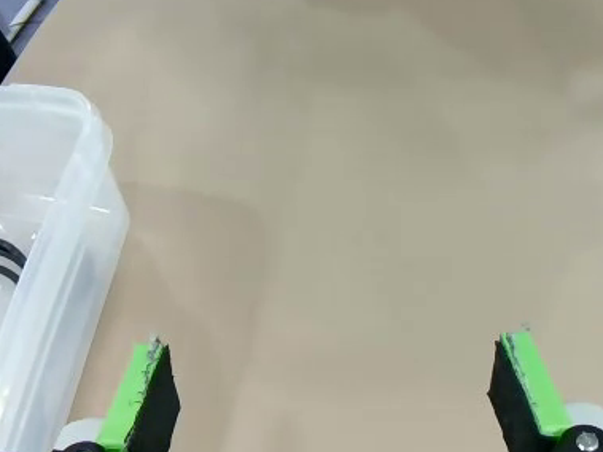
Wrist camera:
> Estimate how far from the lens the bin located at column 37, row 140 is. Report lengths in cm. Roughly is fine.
Looks like 38 cm.
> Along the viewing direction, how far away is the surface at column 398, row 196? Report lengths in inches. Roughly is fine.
Its depth is about 16 in.
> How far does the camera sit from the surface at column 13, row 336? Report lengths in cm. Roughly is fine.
The camera is 27 cm from the surface at column 13, row 336.
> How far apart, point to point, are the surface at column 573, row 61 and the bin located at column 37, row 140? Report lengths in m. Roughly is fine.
Approximately 0.45 m.
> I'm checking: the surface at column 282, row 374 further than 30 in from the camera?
No
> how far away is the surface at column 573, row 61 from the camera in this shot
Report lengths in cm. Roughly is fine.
Looks like 47 cm.
